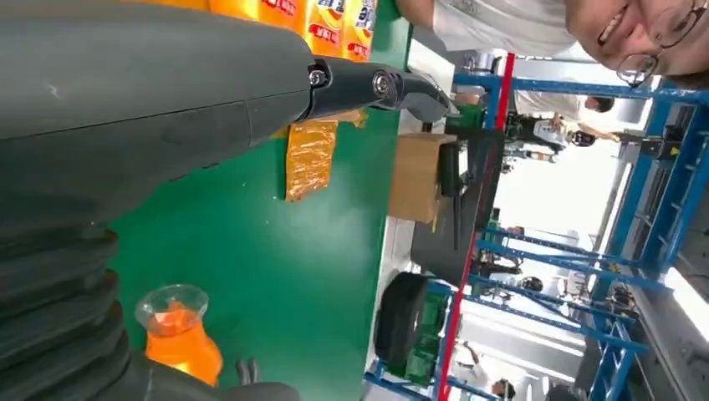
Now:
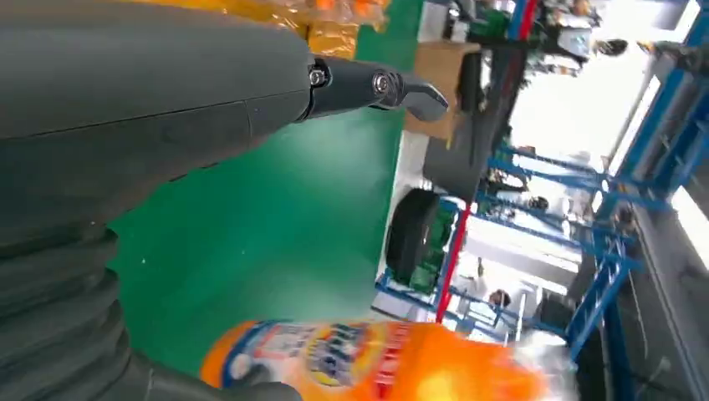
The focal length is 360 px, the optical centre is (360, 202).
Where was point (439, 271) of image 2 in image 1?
[436, 360]
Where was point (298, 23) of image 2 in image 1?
hidden
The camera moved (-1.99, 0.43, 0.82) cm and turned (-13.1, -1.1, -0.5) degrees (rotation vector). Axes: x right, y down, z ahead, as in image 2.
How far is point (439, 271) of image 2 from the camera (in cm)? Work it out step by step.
Same point in image 1: (436, 360)
Lens distortion: small
With the camera's turn undone = (436, 360) rotated by (13.1, 1.1, 0.5) degrees = (437, 270)
Parallax in x = 437 - 439 = -2 px, too small to triangulate
Depth by eye: about 319.5 cm
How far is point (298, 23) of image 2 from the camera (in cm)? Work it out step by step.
Same point in image 1: hidden, so can't triangulate
Depth by eye: about 45.6 cm
